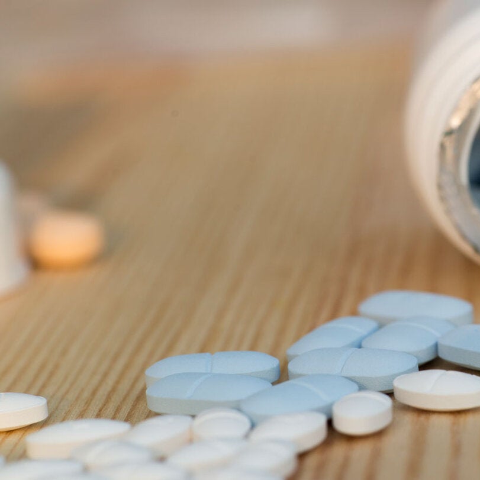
The scene depth at the blue pill at pixel 356,365 is 204 mm.
From the viewpoint of this photo, the oval blue tablet at pixel 298,397 is 196 mm away.
The camera sees the spot at 134,411 at a depth of 205 mm.
The range from the camera to the spot at 363,218 is 277 mm.
